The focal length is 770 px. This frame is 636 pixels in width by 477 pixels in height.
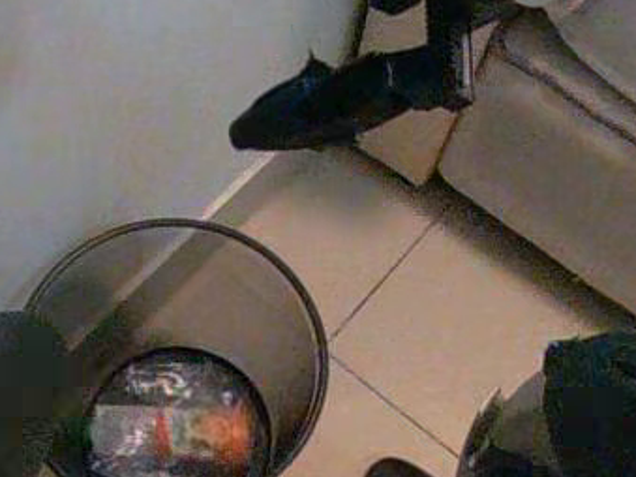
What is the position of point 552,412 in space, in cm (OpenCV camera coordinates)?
(3.1, 2.3, 10.4)

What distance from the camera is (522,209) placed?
3.026 feet

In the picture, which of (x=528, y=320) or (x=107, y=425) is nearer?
(x=107, y=425)

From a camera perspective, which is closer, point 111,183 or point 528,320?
point 111,183

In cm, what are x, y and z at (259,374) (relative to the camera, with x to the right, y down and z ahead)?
(-6.1, 14.3, 79.4)

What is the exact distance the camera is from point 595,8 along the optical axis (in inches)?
27.84

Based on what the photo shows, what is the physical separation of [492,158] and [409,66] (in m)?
0.679

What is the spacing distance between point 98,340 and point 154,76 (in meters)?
0.304

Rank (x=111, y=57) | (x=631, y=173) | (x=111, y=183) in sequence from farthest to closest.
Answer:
(x=631, y=173)
(x=111, y=183)
(x=111, y=57)

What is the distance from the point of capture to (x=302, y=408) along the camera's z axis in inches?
27.10

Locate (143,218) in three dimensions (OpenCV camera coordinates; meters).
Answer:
(-0.174, -0.019, 0.757)

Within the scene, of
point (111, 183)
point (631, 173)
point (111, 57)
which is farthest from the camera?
point (631, 173)

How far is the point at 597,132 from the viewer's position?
2.554 ft

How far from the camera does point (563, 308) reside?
0.932 meters

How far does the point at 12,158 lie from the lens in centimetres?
53.2

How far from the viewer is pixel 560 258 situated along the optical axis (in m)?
0.942

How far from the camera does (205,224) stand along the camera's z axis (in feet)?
2.362

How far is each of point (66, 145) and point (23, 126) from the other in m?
0.055

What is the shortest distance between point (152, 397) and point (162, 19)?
0.391 meters

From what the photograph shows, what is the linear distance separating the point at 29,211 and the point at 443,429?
50.2cm

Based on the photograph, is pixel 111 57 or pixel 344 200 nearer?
pixel 111 57

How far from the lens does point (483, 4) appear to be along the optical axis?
222 millimetres

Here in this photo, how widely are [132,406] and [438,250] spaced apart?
404mm
